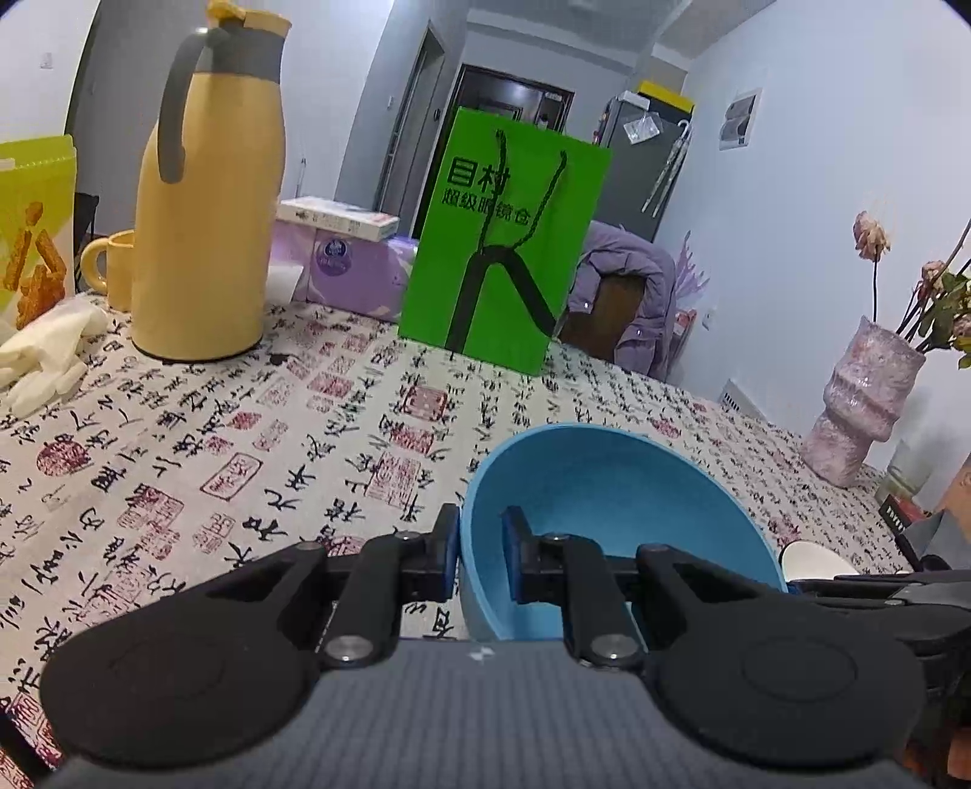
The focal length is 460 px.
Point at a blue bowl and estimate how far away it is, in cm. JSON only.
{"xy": [618, 488], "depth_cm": 22.2}
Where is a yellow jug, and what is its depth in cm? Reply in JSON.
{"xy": [210, 179], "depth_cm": 28.0}
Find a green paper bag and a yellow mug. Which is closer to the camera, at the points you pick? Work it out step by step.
Green paper bag: pixel (517, 190), depth: about 45.2 cm
Yellow mug: pixel (119, 247), depth: about 35.7 cm
Comparison: 35.7 < 45.2
Closer to the camera: yellow mug
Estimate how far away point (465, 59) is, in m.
3.813
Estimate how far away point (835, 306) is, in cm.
102.3
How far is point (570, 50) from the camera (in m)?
3.628
